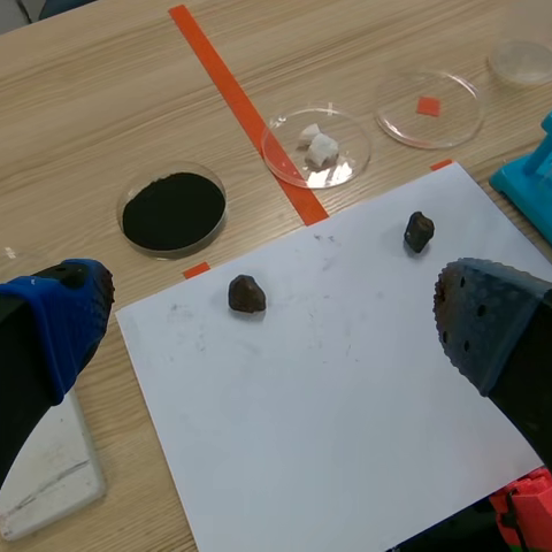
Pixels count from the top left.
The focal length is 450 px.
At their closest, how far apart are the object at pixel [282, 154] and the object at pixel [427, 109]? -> 17 millimeters
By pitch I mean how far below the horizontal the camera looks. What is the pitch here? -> 62 degrees
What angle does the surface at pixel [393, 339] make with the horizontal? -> 1 degree
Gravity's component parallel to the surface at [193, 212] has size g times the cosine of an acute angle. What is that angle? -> 89 degrees
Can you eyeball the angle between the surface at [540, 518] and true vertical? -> 5 degrees
